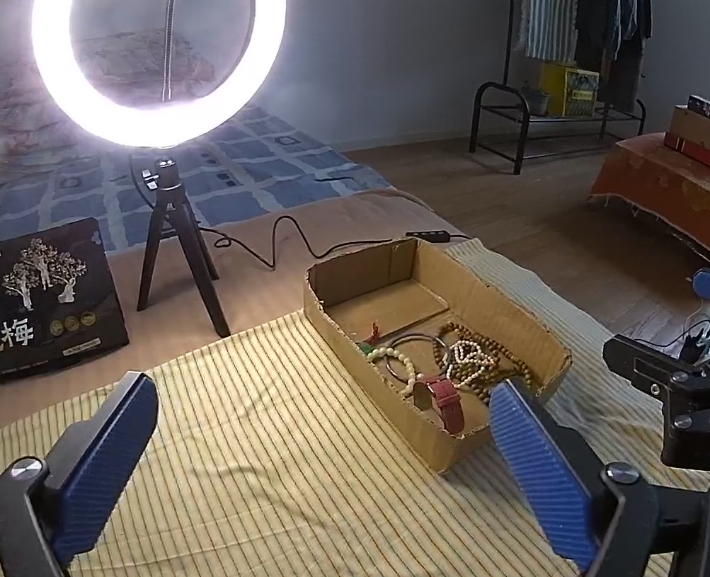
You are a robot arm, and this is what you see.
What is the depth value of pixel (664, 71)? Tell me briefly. The distance between the lens and pixel (664, 71) is 2.173m.
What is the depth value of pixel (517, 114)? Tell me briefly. The distance between the lens and pixel (517, 114) is 1.918m.
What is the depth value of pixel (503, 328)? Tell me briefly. The distance between the lens and pixel (503, 328) is 0.467m.
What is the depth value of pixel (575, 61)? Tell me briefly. The distance between the lens and pixel (575, 61) is 2.104m.
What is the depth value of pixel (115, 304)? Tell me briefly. The distance between the lens and pixel (115, 304) is 0.426m.
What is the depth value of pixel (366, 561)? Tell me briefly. The distance between the lens and pixel (366, 561) is 0.285m.
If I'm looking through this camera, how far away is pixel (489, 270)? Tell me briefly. Pixel (489, 270) has a depth from the camera of 0.607m.
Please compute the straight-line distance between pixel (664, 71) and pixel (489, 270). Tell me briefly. Between pixel (664, 71) and pixel (489, 270), the distance is 2.894m.
